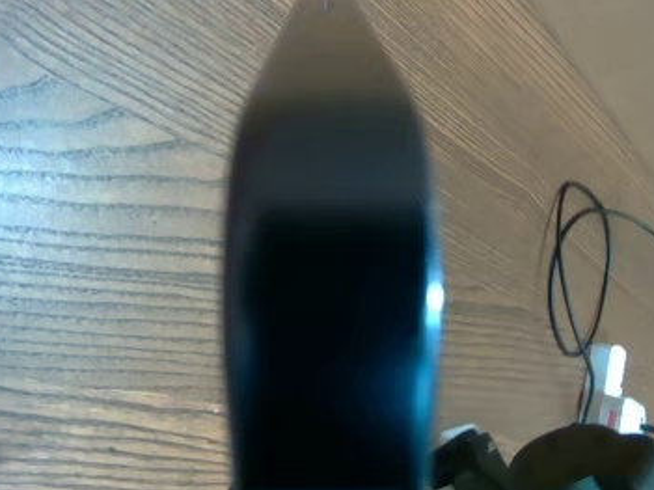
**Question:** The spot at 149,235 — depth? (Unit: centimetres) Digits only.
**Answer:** 28

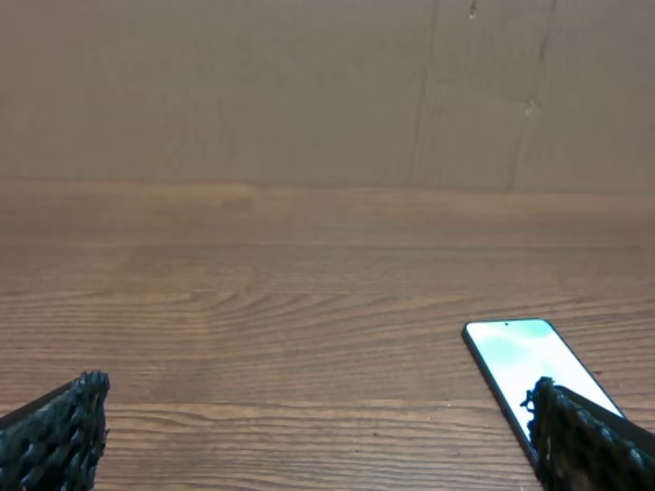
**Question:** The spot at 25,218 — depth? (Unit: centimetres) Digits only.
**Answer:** 51

